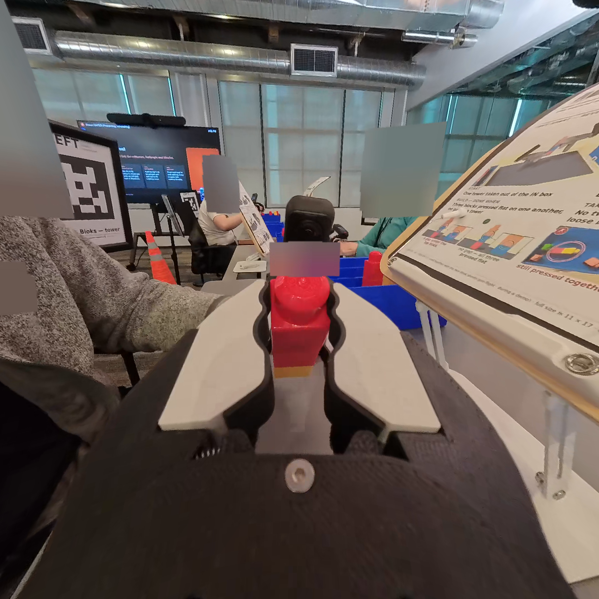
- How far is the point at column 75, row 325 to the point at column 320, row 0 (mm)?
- 3614 millimetres
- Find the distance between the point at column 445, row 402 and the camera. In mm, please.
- 69 millimetres
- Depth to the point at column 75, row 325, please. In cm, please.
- 30.9 centimetres
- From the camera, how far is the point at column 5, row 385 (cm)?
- 24.7 centimetres
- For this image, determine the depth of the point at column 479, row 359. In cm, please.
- 41.3 centimetres
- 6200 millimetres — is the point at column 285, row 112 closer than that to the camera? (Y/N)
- Y
